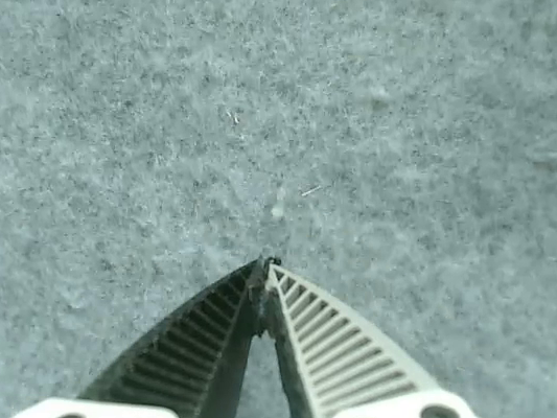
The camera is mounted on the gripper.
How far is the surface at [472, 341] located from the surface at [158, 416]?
Roughly 9.1 cm.
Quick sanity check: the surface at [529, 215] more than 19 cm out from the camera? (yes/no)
No.
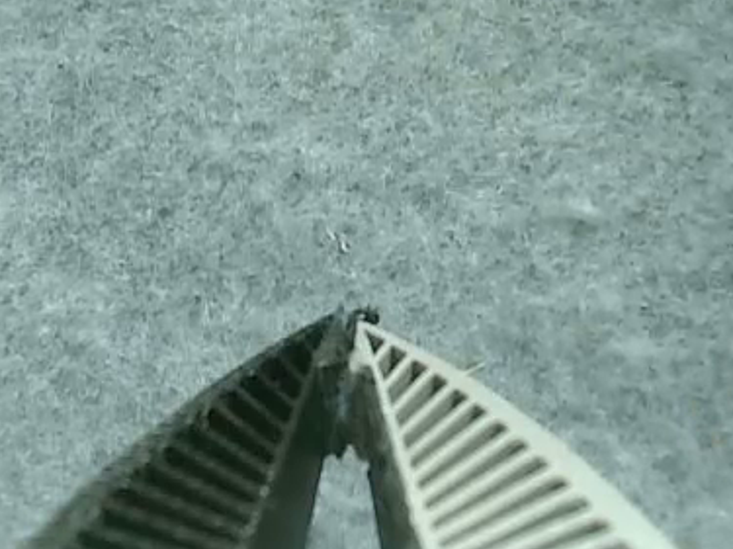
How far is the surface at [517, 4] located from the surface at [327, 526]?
Roughly 10.7 cm.
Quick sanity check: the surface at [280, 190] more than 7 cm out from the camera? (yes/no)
Yes.
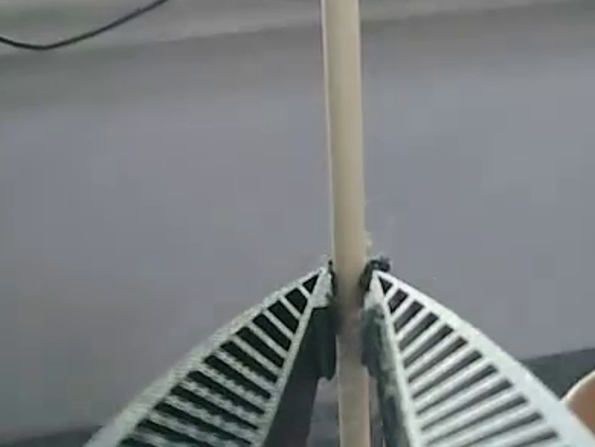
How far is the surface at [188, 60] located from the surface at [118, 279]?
Roughly 13.7 cm.
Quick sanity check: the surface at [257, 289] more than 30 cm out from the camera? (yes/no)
Yes.
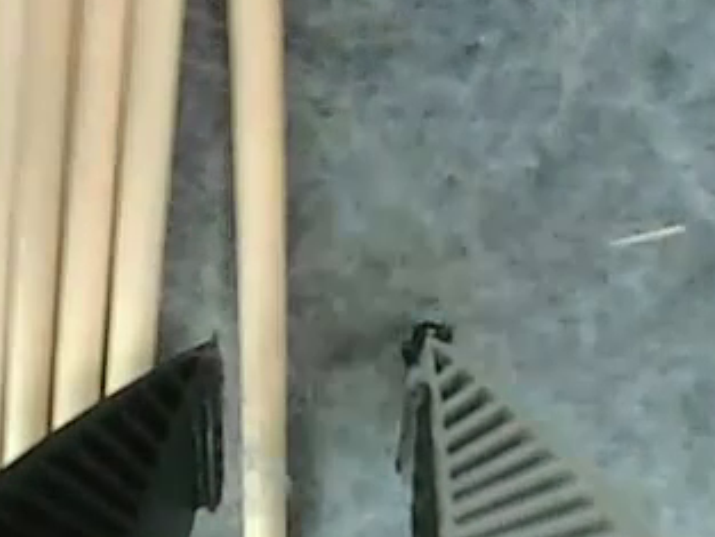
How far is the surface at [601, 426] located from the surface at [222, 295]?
Roughly 5.1 cm.
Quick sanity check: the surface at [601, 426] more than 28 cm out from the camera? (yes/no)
No.
